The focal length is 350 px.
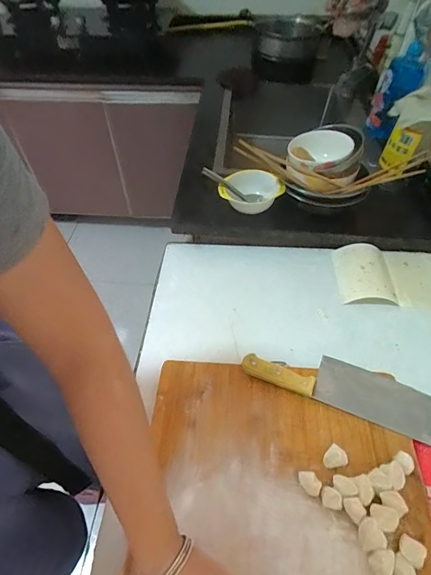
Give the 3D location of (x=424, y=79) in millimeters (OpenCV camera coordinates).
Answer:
(501, -500, 847)

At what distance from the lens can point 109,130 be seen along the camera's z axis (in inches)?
61.19

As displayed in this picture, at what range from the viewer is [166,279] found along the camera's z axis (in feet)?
2.378

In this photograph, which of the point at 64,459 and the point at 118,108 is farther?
the point at 118,108

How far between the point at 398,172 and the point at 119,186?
4.454ft

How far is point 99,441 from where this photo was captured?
331 millimetres

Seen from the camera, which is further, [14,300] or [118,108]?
[118,108]

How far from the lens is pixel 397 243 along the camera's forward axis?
74.2 centimetres

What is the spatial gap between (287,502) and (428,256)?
1.912 feet

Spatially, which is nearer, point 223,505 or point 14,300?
point 14,300

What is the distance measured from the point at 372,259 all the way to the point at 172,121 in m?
1.027

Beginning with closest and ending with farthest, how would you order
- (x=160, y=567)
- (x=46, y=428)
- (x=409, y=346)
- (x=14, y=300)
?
(x=14, y=300), (x=160, y=567), (x=46, y=428), (x=409, y=346)

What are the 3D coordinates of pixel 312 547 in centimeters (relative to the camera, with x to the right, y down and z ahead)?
(11.3, 30.3, 41.0)

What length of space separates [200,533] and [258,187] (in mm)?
637

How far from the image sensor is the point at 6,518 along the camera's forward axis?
1.270 ft

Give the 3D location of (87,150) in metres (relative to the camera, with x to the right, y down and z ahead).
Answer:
(-0.606, -0.645, 1.669)

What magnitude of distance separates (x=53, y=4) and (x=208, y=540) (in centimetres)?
186.4

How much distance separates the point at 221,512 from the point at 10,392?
0.289 meters

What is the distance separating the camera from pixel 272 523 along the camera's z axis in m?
0.430

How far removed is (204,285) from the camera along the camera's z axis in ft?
2.375

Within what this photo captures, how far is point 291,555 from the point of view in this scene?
407mm

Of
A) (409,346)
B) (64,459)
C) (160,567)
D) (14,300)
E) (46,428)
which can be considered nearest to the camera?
(14,300)

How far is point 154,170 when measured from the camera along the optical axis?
1.566m
